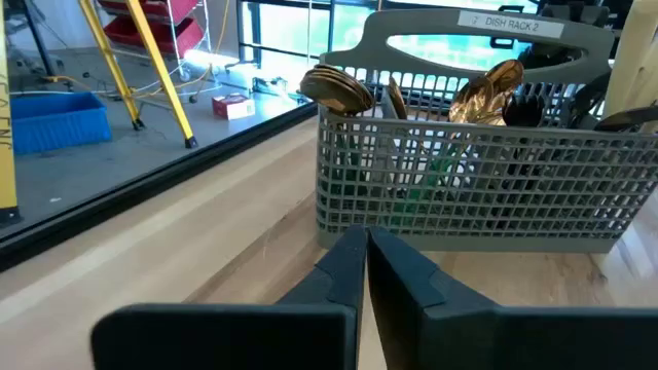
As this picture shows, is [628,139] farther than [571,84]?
No

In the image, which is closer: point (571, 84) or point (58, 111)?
point (571, 84)

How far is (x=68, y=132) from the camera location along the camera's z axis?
200.7 centimetres

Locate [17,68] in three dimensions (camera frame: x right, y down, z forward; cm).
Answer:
(-273.7, -104.5, 287.4)

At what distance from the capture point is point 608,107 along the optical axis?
291 millimetres

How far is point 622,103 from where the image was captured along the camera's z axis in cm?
28.4

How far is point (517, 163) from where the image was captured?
301mm

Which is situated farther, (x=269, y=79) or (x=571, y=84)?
(x=269, y=79)

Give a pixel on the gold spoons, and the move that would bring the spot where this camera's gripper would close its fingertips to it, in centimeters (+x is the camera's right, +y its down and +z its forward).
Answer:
(334,91), offset (-0.8, -8.2, 10.6)

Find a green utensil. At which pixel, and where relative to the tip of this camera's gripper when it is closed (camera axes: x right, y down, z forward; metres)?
(437,176), offset (0.088, -0.030, 0.200)

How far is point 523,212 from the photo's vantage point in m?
0.33

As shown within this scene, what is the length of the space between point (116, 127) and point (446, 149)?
263.5 centimetres

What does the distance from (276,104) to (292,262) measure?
2.96 meters

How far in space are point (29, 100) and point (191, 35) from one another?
6.098ft

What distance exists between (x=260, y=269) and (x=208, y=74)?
3.64 metres

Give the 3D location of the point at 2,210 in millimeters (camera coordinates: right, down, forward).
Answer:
(-1378, 92, 1379)

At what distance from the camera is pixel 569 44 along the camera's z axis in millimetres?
318

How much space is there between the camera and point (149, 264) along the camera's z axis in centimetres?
30.8

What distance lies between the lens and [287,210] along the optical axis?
1.308 feet
